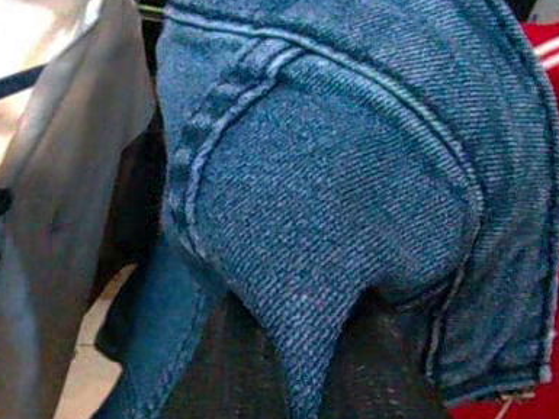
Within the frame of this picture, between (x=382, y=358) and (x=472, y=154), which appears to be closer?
(x=382, y=358)

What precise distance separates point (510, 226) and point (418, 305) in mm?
22

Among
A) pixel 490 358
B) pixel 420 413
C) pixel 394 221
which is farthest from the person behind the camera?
pixel 490 358

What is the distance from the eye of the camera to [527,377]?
11.6 cm

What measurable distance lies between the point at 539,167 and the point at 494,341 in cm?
3.4

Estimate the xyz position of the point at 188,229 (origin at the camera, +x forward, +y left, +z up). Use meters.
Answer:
(0.087, 0.014, -0.003)

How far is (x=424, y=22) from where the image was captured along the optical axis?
0.094 metres

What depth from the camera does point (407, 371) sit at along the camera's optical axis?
65 mm

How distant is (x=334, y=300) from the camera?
73 millimetres

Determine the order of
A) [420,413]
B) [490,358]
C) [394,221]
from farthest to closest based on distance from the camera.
1. [490,358]
2. [394,221]
3. [420,413]

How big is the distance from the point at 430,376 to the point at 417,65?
5.7cm

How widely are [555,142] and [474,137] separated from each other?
1.5 cm

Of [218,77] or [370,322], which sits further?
[218,77]

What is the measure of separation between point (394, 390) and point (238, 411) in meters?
0.017

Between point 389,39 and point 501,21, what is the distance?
19mm

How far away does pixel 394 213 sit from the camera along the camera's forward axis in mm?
84

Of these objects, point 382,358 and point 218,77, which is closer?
point 382,358

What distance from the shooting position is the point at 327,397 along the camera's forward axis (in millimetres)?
66

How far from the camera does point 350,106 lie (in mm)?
87

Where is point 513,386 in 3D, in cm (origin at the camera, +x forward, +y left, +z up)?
(11.7, -4.6, -3.5)

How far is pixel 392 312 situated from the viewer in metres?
0.085

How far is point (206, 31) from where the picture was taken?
10.7cm

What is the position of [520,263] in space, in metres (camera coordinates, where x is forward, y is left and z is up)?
(0.105, -0.042, -0.010)
